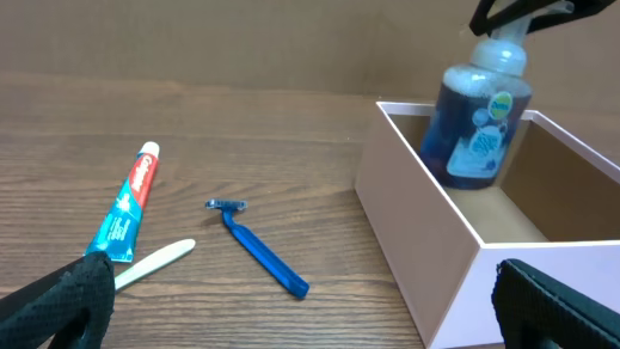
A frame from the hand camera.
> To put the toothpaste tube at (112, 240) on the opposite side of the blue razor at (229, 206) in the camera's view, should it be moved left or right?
Right
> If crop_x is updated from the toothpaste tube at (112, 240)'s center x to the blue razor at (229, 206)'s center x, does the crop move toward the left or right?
Right
